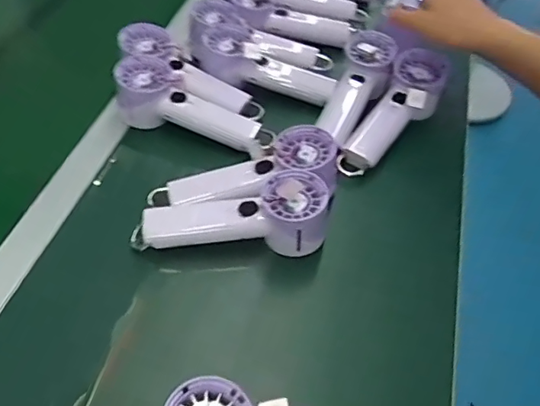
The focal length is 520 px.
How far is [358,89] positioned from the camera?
63.5cm

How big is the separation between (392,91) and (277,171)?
8.27 inches

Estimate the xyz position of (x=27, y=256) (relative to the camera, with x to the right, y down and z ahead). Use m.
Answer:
(-0.244, 0.054, 0.522)

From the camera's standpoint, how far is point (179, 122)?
0.603 metres

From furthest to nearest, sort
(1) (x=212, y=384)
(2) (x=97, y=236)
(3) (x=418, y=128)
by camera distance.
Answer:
(3) (x=418, y=128), (2) (x=97, y=236), (1) (x=212, y=384)

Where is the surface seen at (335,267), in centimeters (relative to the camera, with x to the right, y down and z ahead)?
(6.8, 6.8, 54.6)

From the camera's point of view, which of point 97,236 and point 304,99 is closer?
point 97,236

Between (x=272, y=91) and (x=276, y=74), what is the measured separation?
21 millimetres

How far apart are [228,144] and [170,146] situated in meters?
0.067

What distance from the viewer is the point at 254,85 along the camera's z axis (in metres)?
0.656

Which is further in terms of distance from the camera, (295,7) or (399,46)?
(295,7)

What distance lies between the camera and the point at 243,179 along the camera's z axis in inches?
20.70

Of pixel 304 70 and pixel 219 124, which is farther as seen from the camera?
pixel 304 70

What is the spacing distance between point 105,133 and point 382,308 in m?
0.371

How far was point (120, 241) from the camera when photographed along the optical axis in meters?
0.560

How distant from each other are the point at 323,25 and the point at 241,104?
0.678 ft

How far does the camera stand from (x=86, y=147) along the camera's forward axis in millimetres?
598

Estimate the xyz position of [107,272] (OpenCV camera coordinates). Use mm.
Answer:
(-175, 75, 558)

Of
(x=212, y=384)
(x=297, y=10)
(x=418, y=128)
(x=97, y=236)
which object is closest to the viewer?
(x=212, y=384)

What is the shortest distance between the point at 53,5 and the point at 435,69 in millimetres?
1938

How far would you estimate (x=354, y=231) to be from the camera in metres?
0.567

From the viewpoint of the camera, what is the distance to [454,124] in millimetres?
626

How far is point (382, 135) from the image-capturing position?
23.32 inches
